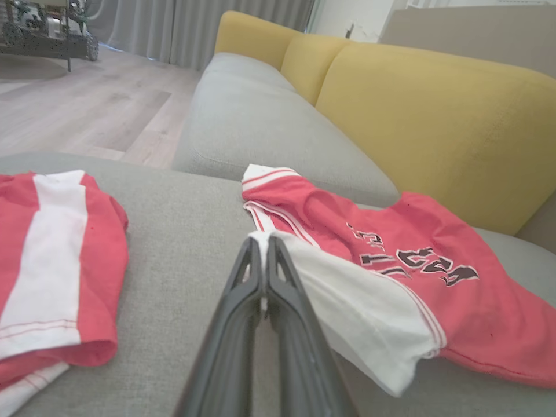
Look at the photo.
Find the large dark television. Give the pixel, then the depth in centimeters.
Large dark television not visible
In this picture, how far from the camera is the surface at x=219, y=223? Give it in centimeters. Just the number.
31.3
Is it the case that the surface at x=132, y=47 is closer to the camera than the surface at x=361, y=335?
No
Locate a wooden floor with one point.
x=36, y=104
